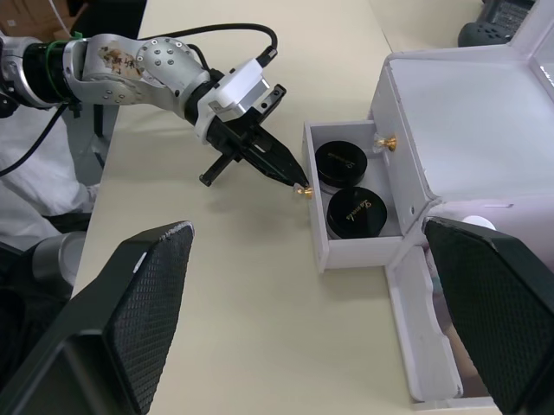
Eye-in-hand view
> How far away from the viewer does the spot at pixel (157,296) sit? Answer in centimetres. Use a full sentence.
In camera coordinates, the spot at pixel (157,296) has a depth of 7.3 cm.
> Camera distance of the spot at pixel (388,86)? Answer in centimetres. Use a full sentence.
Looking through the camera, the spot at pixel (388,86) is about 27.6 cm away.
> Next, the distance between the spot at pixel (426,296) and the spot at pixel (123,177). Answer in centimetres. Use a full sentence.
The spot at pixel (123,177) lies at a distance from the spot at pixel (426,296) of about 30.4 cm.
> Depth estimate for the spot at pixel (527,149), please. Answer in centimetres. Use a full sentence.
Measured from the camera, the spot at pixel (527,149) is 23.2 cm away.
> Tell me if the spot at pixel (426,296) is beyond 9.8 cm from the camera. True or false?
true
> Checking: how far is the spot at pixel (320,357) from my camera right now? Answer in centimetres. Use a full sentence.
Measured from the camera, the spot at pixel (320,357) is 26.4 cm away.
